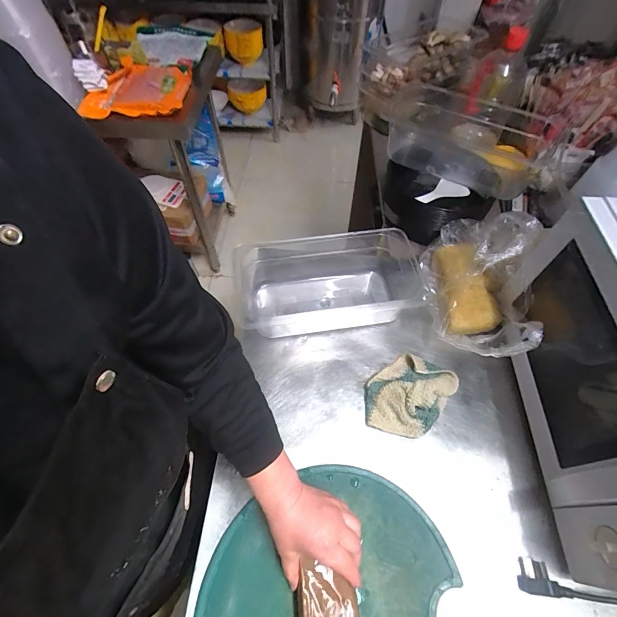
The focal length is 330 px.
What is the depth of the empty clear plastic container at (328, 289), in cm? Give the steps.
Edge pixels: (237, 297), (421, 273)
Physical span ≈ 34.5 cm
Span in the image = sqrt((421 - 237)^2 + (297 - 273)^2) = 186 px
Depth = focal length * physical span / span in the image = 330 * 34.5 / 186 = 61.2 cm
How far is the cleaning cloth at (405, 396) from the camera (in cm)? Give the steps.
Edge pixels: (366, 381), (440, 414)
Physical span ≈ 12.9 cm
Span in the image = sqrt((440 - 366)^2 + (414 - 381)^2) = 81 px
Depth = focal length * physical span / span in the image = 330 * 12.9 / 81 = 52.6 cm
